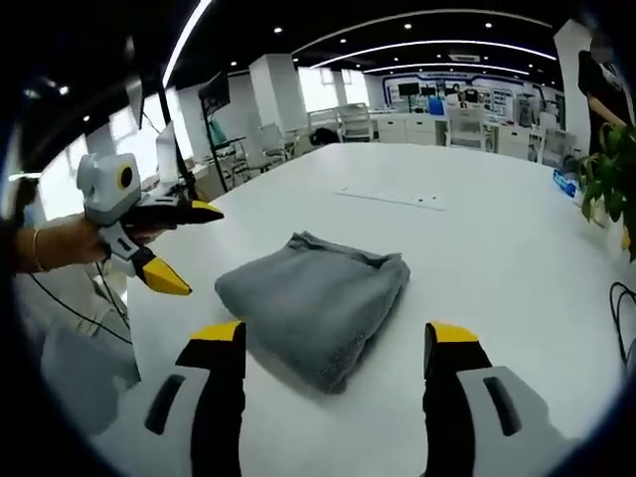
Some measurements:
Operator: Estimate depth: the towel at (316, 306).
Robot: About 195 mm
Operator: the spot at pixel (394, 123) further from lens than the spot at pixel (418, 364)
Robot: Yes
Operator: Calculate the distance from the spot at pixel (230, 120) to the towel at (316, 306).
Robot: About 5246 mm
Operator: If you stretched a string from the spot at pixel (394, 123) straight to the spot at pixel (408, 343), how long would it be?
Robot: About 2842 mm
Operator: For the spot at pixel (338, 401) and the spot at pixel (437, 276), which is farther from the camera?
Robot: The spot at pixel (437, 276)
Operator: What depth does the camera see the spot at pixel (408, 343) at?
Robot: About 185 mm
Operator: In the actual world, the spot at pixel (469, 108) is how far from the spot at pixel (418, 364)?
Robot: About 2824 mm
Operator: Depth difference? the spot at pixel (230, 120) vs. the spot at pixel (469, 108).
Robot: About 2255 mm
